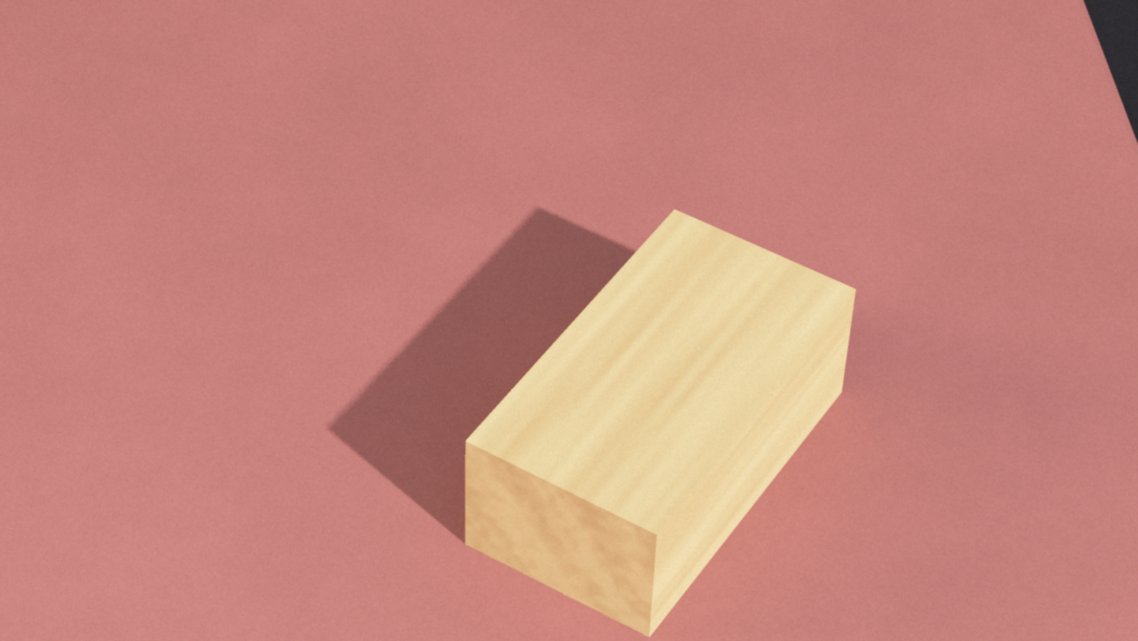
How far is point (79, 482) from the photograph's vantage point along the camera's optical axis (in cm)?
47.9

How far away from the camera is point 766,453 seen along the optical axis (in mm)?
474

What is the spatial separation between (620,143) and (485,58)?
0.118 ft

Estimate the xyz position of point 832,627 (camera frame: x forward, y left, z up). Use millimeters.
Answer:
(461, -43, -50)

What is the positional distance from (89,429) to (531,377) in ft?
0.262

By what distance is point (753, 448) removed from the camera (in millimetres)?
466

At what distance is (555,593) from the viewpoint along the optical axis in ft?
1.524

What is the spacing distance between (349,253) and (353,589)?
0.260 feet

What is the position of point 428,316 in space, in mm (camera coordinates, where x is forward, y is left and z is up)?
(509, 25, 1)

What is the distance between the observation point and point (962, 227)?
529 mm

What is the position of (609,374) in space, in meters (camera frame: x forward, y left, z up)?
(0.465, -0.007, -0.009)

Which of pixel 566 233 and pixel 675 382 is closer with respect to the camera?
pixel 675 382

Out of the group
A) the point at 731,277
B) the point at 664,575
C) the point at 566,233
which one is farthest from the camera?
the point at 566,233

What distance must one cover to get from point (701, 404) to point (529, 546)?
0.036 meters

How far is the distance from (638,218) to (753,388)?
7.4cm

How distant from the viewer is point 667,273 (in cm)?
48.2

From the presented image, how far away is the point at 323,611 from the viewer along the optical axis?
18.13 inches

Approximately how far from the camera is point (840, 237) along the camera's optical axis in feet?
1.727

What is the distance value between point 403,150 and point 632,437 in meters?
0.107

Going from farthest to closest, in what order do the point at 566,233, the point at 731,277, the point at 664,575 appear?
the point at 566,233, the point at 731,277, the point at 664,575

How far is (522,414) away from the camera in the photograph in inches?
18.03
